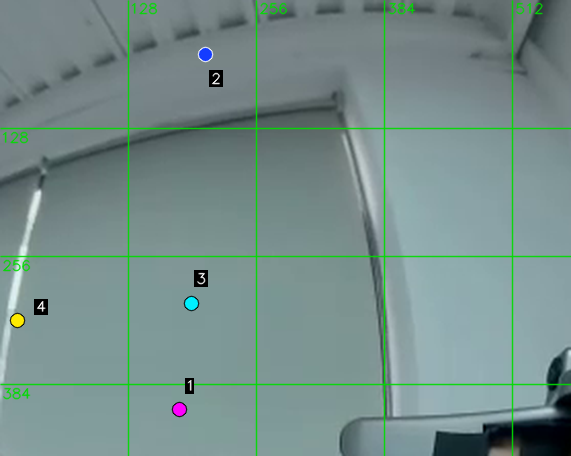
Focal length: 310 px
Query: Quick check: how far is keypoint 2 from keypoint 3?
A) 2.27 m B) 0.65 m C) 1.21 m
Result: C
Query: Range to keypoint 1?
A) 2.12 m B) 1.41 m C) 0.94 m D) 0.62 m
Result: C
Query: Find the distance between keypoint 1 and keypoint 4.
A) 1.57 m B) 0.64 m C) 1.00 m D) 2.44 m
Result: C
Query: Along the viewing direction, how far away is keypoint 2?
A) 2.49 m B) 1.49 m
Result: B
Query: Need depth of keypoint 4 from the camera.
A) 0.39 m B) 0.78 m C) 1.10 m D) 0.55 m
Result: C
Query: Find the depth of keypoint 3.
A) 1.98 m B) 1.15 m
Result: B
